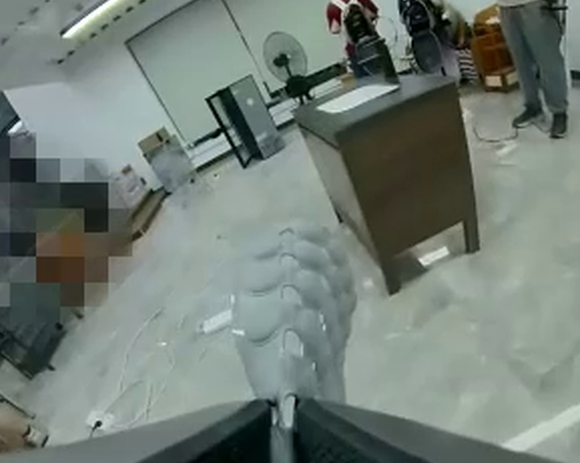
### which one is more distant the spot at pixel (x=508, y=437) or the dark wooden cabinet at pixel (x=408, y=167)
dark wooden cabinet at pixel (x=408, y=167)

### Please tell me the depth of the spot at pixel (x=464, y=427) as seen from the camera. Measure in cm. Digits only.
71.6

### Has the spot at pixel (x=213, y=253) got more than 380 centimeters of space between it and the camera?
no

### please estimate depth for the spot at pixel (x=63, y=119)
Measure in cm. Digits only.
436.9

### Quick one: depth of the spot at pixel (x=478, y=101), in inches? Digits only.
104.5

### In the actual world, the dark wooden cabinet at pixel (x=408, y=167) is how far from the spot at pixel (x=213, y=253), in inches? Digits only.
68.0

